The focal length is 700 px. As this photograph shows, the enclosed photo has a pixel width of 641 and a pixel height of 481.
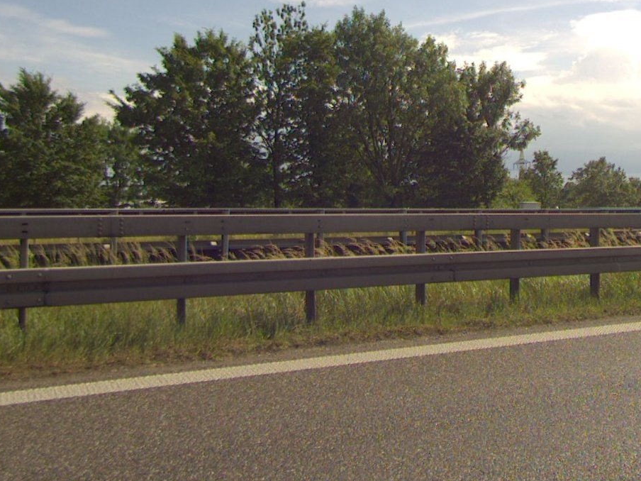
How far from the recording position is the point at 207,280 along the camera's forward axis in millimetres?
6484

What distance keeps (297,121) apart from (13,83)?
50.2 feet

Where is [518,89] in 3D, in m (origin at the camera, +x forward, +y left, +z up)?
(37.58, -11.03, 8.04)

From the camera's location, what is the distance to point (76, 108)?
37.8 metres

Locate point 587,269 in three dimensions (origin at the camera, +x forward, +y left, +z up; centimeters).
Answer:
(882, -346, -37)

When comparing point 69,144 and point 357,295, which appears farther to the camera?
point 69,144

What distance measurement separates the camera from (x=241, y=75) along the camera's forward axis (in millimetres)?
30667

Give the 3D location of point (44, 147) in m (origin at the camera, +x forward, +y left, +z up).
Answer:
(35.53, 13.53, 4.44)

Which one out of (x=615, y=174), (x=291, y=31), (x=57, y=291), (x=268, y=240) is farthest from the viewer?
(x=615, y=174)

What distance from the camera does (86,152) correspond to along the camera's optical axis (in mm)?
36585

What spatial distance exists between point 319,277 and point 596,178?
75516 mm

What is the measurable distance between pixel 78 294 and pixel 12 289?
1.62 ft

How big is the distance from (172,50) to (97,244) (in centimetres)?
2547

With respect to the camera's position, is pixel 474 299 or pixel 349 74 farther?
pixel 349 74

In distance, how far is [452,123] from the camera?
34.0m

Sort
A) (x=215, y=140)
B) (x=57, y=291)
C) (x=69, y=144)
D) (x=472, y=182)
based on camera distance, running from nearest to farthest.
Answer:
(x=57, y=291) < (x=215, y=140) < (x=472, y=182) < (x=69, y=144)

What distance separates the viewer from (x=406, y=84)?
106 ft

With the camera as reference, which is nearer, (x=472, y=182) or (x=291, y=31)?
(x=291, y=31)

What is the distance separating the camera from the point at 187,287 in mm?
6417

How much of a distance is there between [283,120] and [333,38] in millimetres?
4945

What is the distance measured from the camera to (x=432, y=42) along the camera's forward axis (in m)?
32.7

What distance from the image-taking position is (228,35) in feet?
106

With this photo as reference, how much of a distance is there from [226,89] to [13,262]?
93.8ft
